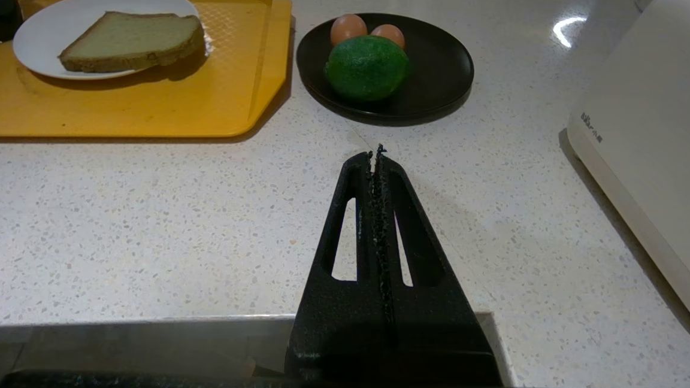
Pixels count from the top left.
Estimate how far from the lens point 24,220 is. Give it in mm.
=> 306
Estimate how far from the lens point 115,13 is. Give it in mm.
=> 456
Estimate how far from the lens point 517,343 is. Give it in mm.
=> 272
